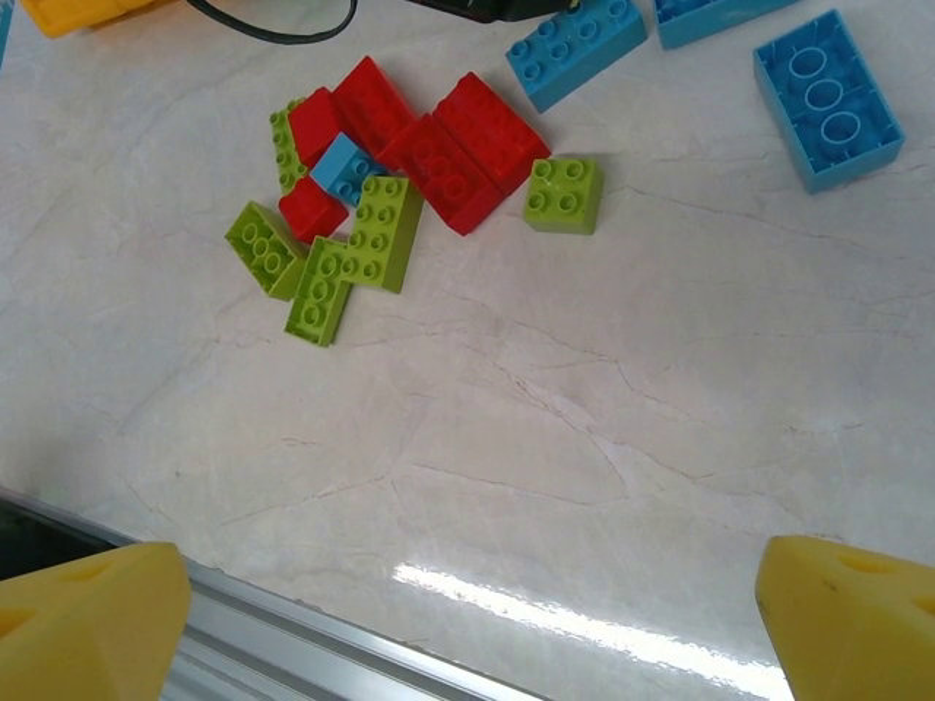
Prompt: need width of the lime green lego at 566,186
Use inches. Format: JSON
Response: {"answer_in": 1.4}

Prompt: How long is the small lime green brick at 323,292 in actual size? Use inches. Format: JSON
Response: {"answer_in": 2.5}

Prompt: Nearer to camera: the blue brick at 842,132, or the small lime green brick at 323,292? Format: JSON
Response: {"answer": "blue brick"}

